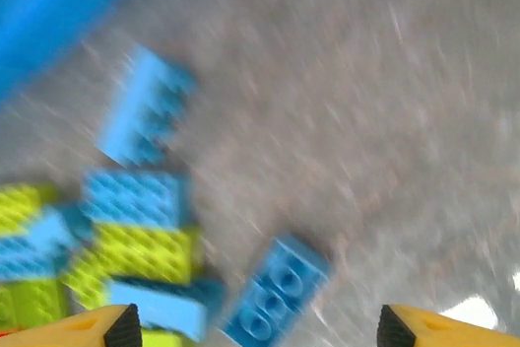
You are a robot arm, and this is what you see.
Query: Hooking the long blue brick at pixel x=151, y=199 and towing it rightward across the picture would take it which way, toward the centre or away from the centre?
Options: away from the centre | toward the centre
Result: toward the centre
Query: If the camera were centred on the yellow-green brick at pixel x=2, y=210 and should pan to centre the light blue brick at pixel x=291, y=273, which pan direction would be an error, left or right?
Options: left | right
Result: left
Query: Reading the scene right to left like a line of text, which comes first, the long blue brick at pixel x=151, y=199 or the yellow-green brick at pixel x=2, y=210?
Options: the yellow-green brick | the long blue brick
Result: the long blue brick
